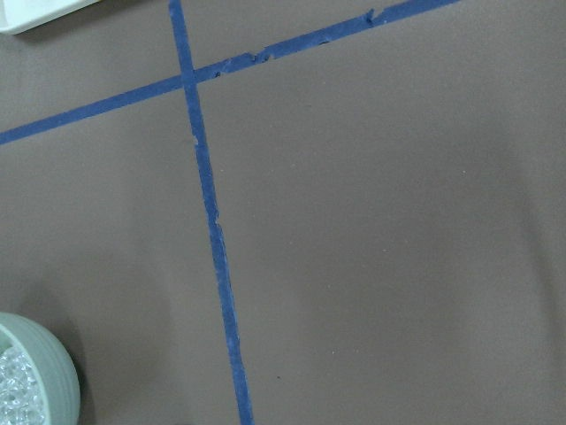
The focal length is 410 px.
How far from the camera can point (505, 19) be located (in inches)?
9.40

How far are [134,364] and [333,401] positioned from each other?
0.147 metres

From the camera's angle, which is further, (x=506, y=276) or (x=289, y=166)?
(x=289, y=166)

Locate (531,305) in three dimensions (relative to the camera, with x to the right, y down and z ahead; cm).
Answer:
(14.2, 5.4, 23.4)

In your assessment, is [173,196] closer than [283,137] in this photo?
No

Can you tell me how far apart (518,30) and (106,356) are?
35.1 cm

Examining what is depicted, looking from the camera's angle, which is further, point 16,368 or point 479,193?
point 16,368

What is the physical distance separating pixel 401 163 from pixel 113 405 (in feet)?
0.886

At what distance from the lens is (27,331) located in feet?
0.899

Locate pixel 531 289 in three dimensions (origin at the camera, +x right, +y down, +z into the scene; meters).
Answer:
(0.142, 0.045, 0.234)

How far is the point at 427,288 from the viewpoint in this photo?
248 millimetres

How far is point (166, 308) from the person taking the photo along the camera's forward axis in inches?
11.57

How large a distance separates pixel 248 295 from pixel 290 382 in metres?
0.063

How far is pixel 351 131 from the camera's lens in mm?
261

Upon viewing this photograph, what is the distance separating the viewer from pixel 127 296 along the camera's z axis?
0.302 meters

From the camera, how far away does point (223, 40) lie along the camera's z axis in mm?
285

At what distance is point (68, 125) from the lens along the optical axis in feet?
1.044
